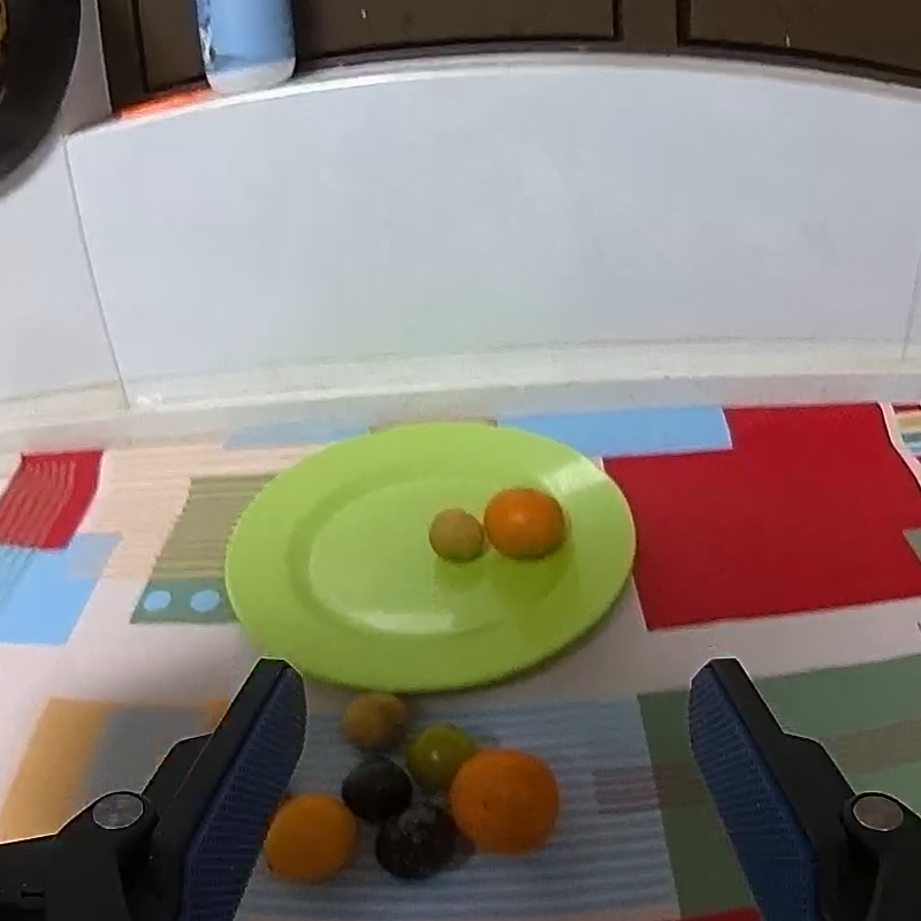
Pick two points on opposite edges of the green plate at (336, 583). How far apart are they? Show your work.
Real size: about 21.3 cm
Opposite edges: (226, 581), (633, 533)
Size in pixels = sqrt((633 - 226)^2 + (581 - 533)^2) = 410 px
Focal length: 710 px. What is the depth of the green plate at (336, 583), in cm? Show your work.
Distance from the camera = focal length * real size / size in pixels = 710 * 21.3 / 410 = 36.9 cm
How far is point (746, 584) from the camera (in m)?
0.355
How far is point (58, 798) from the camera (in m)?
0.251
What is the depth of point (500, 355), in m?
0.467
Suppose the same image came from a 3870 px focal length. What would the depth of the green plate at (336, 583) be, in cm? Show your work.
Distance from the camera = focal length * real size / size in pixels = 3870 * 21.3 / 410 = 201.1 cm
